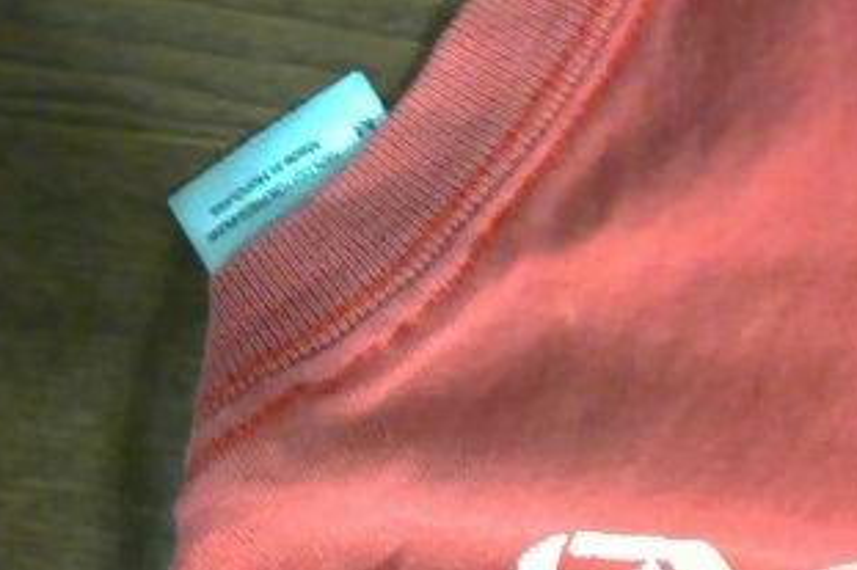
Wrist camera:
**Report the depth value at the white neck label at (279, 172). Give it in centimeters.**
12.9 cm.

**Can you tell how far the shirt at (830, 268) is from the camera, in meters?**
0.125 m.

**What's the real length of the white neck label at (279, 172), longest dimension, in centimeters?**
3.4 cm.

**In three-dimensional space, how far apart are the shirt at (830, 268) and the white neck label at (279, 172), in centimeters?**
7.9 cm.

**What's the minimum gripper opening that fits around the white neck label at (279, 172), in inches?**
0.4 in.

